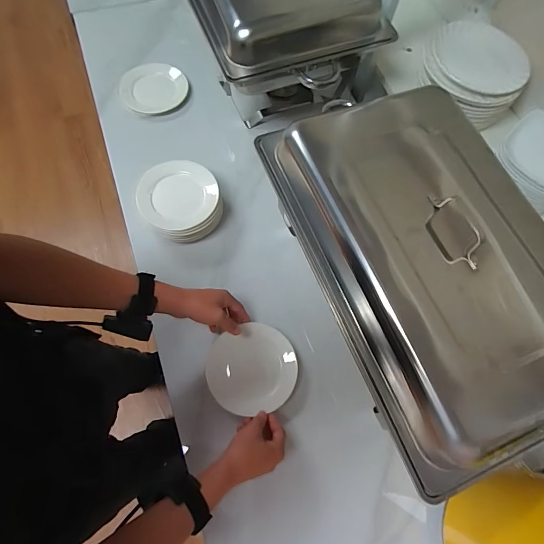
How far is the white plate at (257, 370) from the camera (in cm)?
63.0
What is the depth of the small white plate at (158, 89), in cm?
87.0
